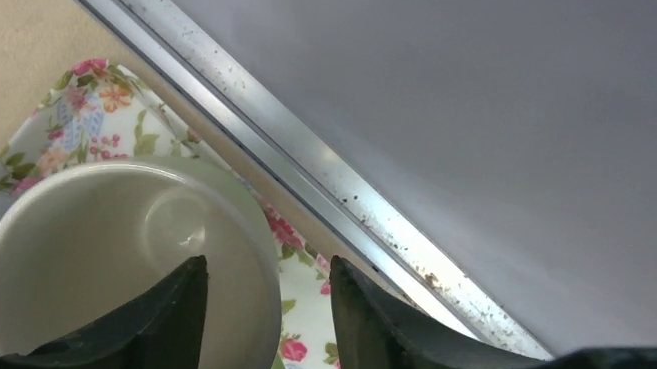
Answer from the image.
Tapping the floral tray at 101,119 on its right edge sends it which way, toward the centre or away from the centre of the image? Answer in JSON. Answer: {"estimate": "away from the centre"}
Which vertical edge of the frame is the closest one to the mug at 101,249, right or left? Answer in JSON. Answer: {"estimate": "left"}
